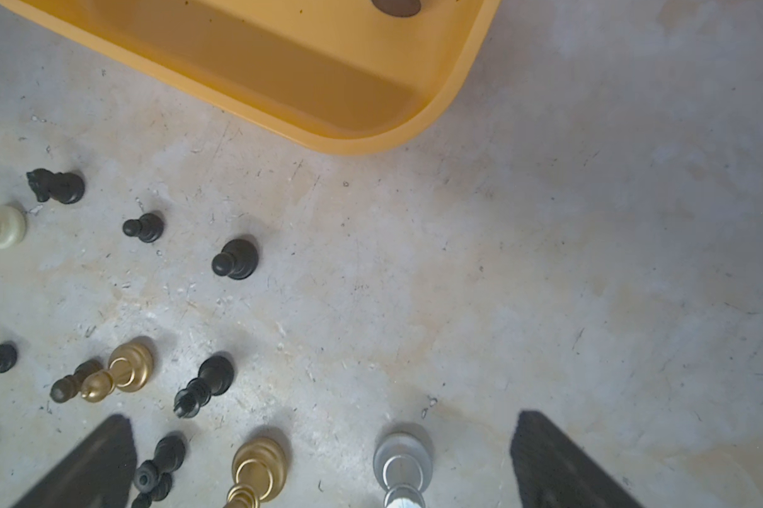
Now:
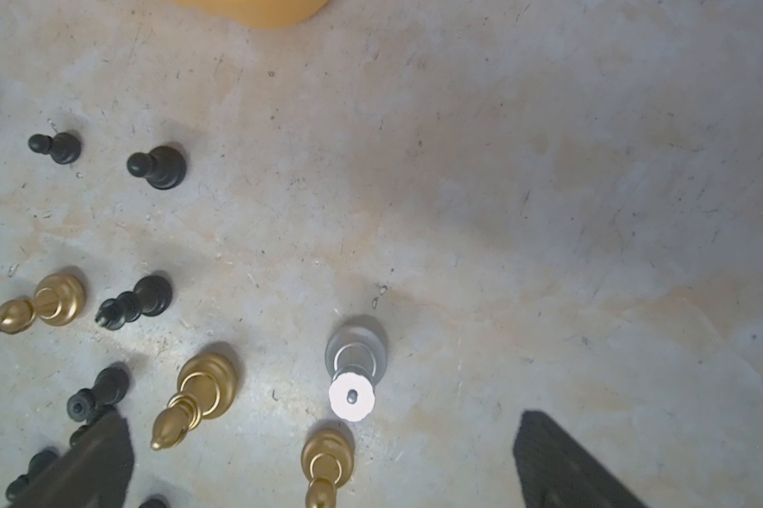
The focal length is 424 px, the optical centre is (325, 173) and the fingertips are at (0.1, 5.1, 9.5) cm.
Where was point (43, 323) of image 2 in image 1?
[117, 390]
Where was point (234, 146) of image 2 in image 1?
[305, 247]
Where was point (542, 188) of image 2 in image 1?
[595, 327]
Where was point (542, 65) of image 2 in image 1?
[606, 211]
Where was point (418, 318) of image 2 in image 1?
[464, 434]
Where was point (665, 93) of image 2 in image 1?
[725, 253]
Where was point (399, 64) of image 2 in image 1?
[467, 191]
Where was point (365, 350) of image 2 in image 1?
[413, 463]
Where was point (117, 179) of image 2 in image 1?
[193, 261]
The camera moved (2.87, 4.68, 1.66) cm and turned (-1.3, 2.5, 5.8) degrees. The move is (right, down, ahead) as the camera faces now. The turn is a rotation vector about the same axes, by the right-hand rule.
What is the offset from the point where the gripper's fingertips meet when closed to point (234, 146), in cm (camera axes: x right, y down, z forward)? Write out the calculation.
Same point in image 1: (305, 247)
Lens distortion: small, but non-square pixels can throw off triangulation
Depth ≈ 21.7 cm
Right of the camera = (x - centre x) * depth / focal length = (234 - 325) * 21.7 / 424 = -4.7 cm
Down from the camera = (y - centre y) * depth / focal length = (146 - 173) * 21.7 / 424 = -1.4 cm
Offset = (right, down, depth) - fingertips = (-4.7, -1.4, 21.7) - (0.1, 5.1, 9.5) = (-4.8, -6.5, 12.2) cm
If I closed now, would that point be between the fingertips? no
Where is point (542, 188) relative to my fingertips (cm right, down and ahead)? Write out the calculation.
Same point in image 1: (595, 327)
Lens distortion: small, but non-square pixels can throw off triangulation
Depth ≈ 20.1 cm
Right of the camera = (x - centre x) * depth / focal length = (542 - 325) * 20.1 / 424 = 10.3 cm
Down from the camera = (y - centre y) * depth / focal length = (188 - 173) * 20.1 / 424 = 0.7 cm
Offset = (right, down, depth) - fingertips = (10.3, 0.7, 20.1) - (0.1, 5.1, 9.5) = (10.2, -4.4, 10.6) cm
If I closed now, would that point be between the fingertips? no
